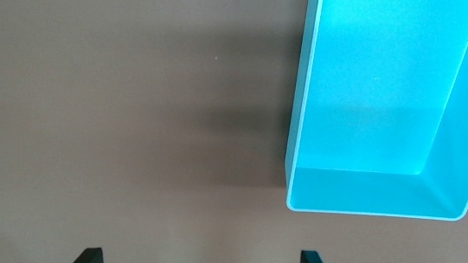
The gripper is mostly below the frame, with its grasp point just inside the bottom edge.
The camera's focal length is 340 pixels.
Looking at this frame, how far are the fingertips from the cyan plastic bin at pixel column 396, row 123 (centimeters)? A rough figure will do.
43 centimetres
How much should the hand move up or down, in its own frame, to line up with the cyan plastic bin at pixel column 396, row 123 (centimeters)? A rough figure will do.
up: 4 centimetres
